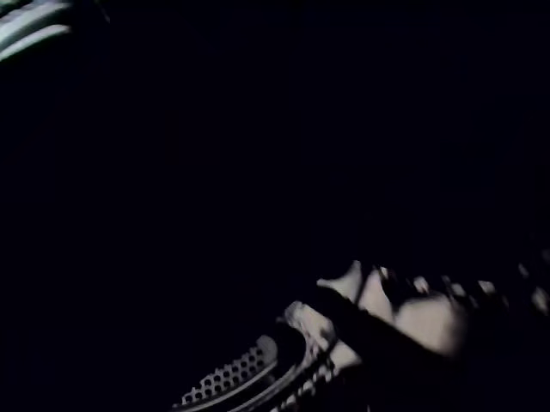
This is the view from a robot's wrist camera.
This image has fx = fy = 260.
Input: From where this photo was taken, how far away is the spot at [37, 22]? A rough figure will do.
Output: 23 cm
Input: Estimate the real-world distance between the spot at [334, 372] and the spot at [451, 333]. A rough figure will do.
Output: 13 cm
Input: From where the camera sits, does the spot at [70, 32] lie nearer than the spot at [334, 372]?
Output: Yes
Input: What distance separates the spot at [375, 283] from the camera? A rough figure will do.
Output: 30 cm
